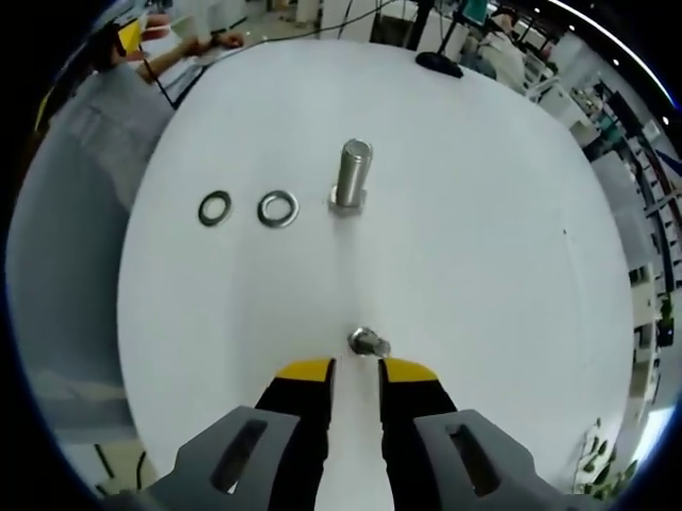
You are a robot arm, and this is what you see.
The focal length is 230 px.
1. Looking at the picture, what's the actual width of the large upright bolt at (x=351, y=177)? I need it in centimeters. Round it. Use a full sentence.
From the image, the width of the large upright bolt at (x=351, y=177) is estimated at 2 cm.
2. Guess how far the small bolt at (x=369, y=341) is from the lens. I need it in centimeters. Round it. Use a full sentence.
Looking through the camera, the small bolt at (x=369, y=341) is about 15 cm away.
